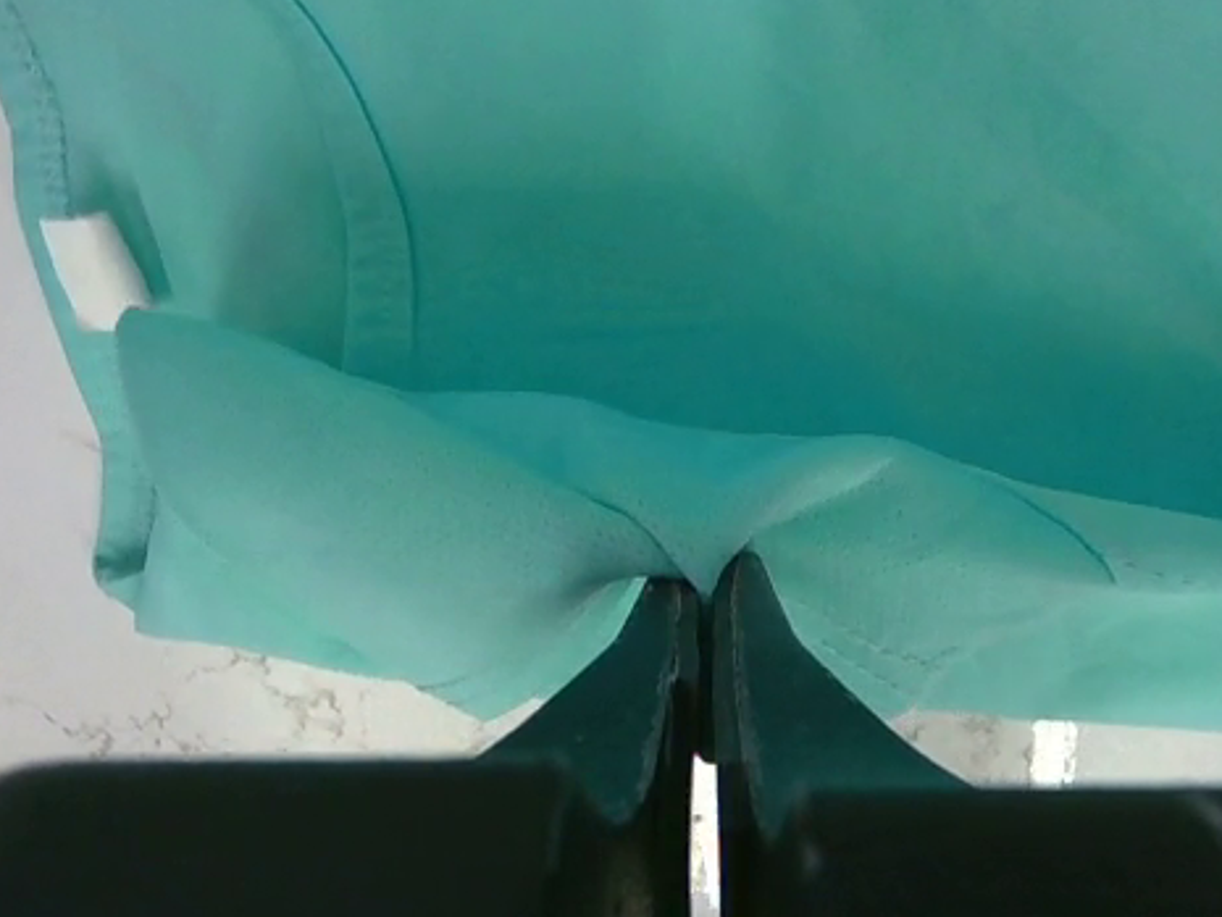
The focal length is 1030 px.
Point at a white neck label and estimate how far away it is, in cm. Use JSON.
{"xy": [98, 266], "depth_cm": 21.2}
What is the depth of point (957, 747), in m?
0.280
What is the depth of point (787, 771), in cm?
7.2
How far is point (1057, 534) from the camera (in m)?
0.196
